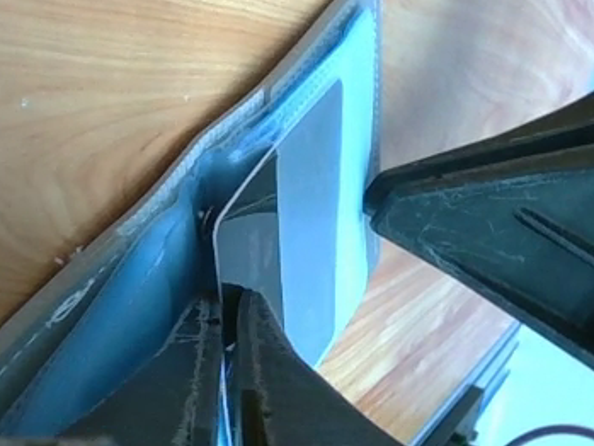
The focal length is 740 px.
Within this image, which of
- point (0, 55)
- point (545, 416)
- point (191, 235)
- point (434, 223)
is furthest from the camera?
point (545, 416)

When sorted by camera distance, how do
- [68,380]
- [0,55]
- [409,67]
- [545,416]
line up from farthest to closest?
[545,416]
[409,67]
[68,380]
[0,55]

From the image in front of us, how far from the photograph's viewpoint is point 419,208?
19.3 cm

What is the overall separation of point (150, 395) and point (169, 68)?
5.8cm

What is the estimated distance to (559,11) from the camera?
41.5cm

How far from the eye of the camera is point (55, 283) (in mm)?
110

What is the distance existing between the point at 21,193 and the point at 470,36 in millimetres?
213

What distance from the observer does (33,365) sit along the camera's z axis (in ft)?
0.349

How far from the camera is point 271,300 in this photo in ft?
0.543

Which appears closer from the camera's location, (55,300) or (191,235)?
(55,300)

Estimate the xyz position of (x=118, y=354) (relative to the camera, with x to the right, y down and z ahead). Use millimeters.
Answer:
(-31, 22, 123)

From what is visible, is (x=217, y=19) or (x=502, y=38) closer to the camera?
(x=217, y=19)

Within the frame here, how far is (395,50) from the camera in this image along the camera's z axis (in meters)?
0.212

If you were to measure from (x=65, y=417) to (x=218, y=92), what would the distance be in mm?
64

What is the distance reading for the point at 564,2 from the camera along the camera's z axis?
1.384 feet

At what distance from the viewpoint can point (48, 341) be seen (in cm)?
10.8

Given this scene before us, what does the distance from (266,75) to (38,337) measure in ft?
0.239

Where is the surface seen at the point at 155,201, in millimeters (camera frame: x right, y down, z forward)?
(-25, -4, 125)

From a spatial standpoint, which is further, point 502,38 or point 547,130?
point 502,38

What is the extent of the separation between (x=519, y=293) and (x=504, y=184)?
0.114 ft

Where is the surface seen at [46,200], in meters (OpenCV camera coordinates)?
(-0.037, -0.003, 0.105)

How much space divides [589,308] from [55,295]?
0.156 meters

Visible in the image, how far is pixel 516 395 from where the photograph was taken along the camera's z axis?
75.6 centimetres
